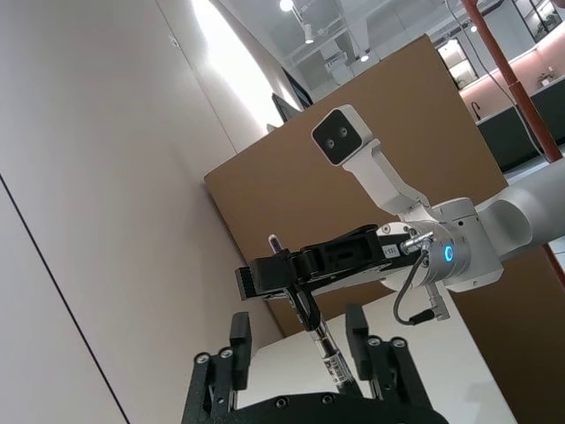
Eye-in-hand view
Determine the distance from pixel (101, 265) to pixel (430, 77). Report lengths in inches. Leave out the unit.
24.9
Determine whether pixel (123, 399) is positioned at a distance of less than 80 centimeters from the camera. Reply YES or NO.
YES
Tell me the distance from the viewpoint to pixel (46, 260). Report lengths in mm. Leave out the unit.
424
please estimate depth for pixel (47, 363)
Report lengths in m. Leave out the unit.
0.378
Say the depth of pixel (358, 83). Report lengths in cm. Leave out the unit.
68.1
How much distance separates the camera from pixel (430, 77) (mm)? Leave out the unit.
632
